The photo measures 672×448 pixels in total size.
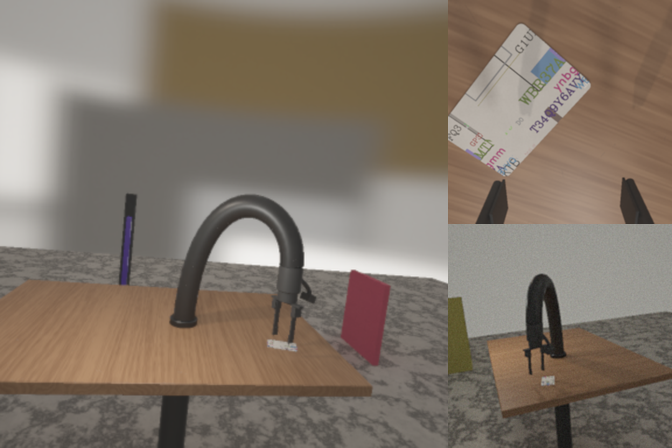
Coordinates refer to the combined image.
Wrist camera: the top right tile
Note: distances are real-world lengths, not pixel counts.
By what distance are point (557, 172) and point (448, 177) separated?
75 millimetres

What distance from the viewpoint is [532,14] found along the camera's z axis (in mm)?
128

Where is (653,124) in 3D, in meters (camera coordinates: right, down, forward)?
(0.061, 0.008, 0.153)

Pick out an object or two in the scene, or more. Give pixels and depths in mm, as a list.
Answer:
- card [514,102]: 145 mm

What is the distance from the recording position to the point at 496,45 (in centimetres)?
13.3

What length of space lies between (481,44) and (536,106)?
47mm

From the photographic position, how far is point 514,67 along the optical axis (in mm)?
137

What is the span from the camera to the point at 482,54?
13.5cm

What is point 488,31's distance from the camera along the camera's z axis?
13.0 centimetres

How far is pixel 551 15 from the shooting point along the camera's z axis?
5.05 inches

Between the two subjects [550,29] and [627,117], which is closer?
[550,29]

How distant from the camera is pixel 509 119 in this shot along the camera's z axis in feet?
0.487

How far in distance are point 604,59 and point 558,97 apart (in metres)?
0.034

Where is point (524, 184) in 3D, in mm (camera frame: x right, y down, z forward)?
(-25, 51, 167)

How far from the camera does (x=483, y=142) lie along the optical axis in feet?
0.504

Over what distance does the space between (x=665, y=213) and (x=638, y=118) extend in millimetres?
85
